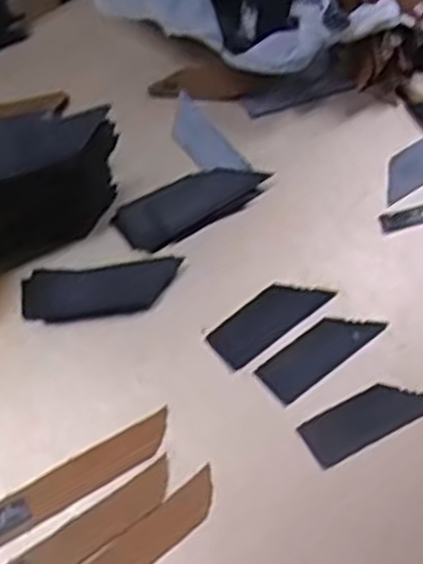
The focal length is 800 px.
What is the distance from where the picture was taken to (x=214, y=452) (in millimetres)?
345

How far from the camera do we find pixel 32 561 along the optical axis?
316 mm

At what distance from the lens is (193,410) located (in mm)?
355

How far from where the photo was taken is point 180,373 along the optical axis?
365 millimetres

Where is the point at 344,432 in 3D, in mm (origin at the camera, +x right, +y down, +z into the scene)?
(59, 68, 355)

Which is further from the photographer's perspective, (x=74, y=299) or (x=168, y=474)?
(x=74, y=299)

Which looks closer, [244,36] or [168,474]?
[168,474]

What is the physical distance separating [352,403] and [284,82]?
0.635 ft

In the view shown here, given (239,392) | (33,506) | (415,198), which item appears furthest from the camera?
(415,198)

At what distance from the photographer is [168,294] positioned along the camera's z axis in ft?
1.266

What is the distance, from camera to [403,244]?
0.412m

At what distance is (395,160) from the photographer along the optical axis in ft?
1.439

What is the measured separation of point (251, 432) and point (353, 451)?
0.151 feet

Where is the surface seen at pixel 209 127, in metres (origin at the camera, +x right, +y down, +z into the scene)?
(-0.001, -0.084, 0.441)

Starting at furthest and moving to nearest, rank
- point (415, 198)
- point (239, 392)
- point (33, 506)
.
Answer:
point (415, 198) → point (239, 392) → point (33, 506)

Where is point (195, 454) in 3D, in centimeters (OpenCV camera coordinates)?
(-0.7, 7.5, 34.4)

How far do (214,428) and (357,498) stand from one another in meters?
0.069

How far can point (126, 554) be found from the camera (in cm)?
32.1

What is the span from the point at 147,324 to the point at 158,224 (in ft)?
0.183

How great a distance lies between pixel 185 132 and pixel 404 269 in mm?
139

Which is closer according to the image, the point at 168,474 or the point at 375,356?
the point at 168,474

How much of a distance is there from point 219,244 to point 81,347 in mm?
86

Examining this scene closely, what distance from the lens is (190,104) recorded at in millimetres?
449
